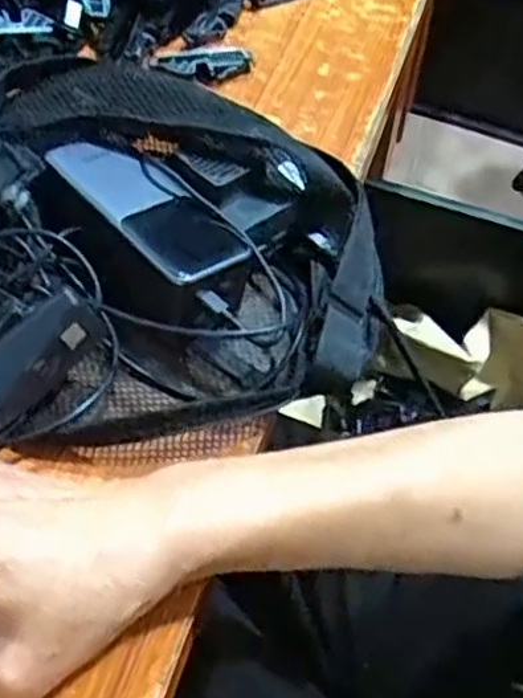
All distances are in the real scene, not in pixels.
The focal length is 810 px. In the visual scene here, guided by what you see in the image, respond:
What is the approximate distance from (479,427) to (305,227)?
15.6 centimetres

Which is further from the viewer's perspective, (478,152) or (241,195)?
(478,152)

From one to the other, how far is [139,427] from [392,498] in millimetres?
121

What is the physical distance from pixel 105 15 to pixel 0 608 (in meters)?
0.465

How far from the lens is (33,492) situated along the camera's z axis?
1.053 feet

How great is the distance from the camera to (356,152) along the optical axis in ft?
1.773

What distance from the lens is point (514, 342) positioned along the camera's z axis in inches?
40.00

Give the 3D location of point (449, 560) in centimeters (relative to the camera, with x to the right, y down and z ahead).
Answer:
(8.1, 9.0, 35.3)

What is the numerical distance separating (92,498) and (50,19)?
41.5cm

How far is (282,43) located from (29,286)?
1.062ft

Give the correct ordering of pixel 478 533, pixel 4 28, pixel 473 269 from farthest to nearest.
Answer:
pixel 473 269 → pixel 4 28 → pixel 478 533

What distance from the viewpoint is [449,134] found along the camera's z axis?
152.6cm

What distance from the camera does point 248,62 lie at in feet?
1.904

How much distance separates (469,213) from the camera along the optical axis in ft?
3.083

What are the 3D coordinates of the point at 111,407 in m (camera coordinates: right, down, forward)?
(-0.076, 0.029, 0.414)

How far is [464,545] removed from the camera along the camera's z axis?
0.348 meters

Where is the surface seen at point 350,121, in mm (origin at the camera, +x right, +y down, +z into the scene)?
(63, -161, 561)

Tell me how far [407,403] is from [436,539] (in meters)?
0.726

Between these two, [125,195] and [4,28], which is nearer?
[125,195]

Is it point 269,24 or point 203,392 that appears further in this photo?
point 269,24

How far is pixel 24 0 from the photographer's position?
0.584 meters

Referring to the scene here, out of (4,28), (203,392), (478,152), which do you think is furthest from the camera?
(478,152)

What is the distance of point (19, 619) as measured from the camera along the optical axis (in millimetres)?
292
